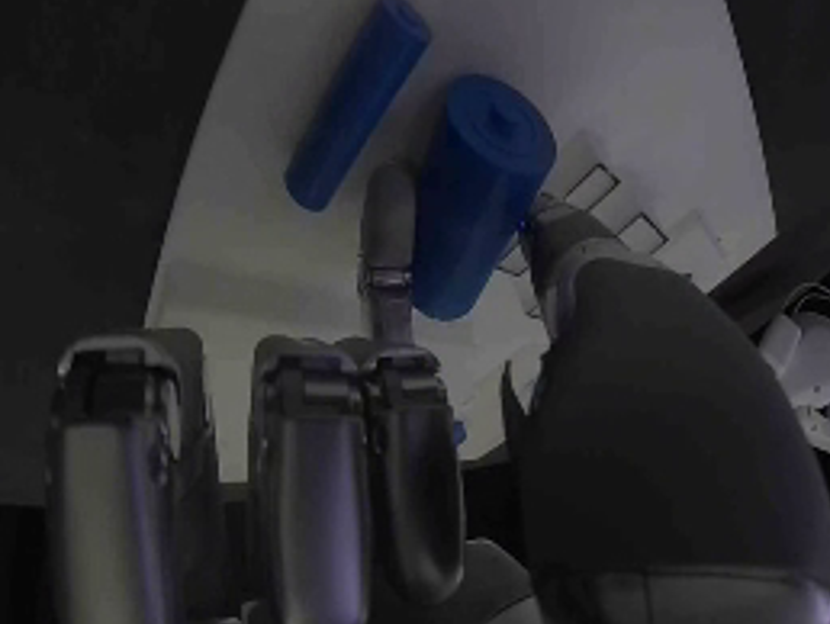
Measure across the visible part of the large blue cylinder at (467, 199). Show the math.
True span ~ 2.9 cm
Edge pixels: (420, 183), (520, 218)
Span in the image = sqrt((520 - 420)**2 + (218 - 183)**2) = 106 px
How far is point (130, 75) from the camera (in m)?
0.083
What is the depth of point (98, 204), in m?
0.103
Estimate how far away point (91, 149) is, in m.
0.091
